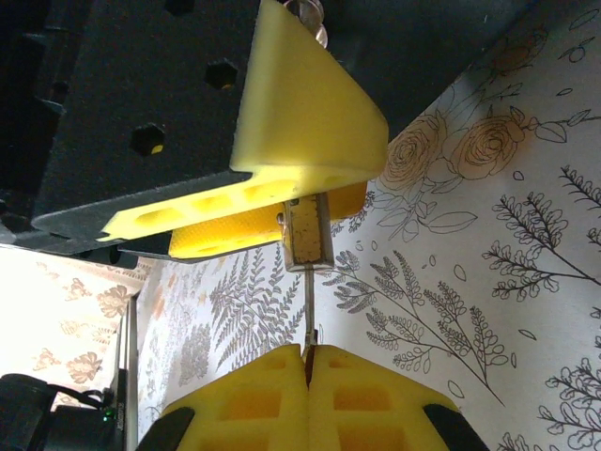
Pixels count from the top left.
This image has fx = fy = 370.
Is the camera more than 6cm away from the spot at (x=563, y=324)?
Yes.
How far is the shackle located at (x=309, y=14) to the padlock located at (x=308, y=235) (cm)?
6.8cm.
Tell me: the padlock located at (x=308, y=235) or the shackle located at (x=309, y=14), which is nearer the camera?
The padlock.
